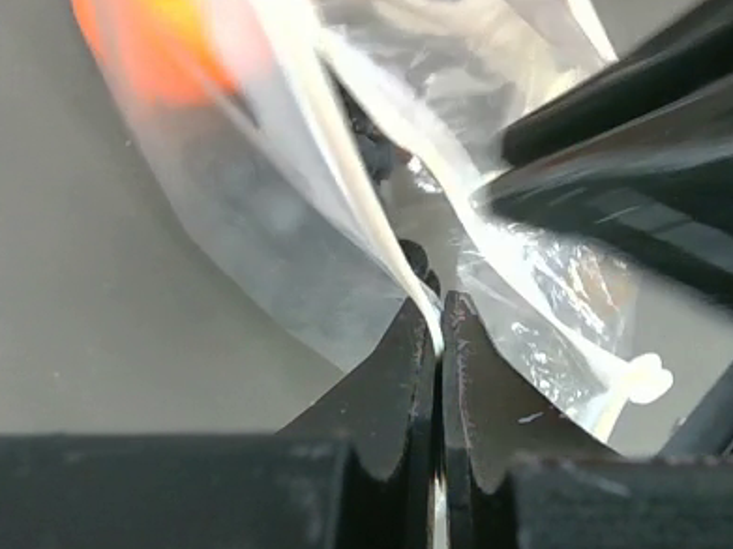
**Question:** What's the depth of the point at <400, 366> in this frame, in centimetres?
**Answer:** Depth: 10.5 cm.

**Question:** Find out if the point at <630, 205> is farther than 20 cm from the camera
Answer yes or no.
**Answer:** No.

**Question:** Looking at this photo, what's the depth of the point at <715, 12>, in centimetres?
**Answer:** About 14.1 cm.

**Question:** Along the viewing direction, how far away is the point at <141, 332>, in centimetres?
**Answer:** About 26.9 cm from the camera.

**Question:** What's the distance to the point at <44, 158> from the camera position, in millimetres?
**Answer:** Its depth is about 265 mm.

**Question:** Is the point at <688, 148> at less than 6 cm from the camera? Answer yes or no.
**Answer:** No.

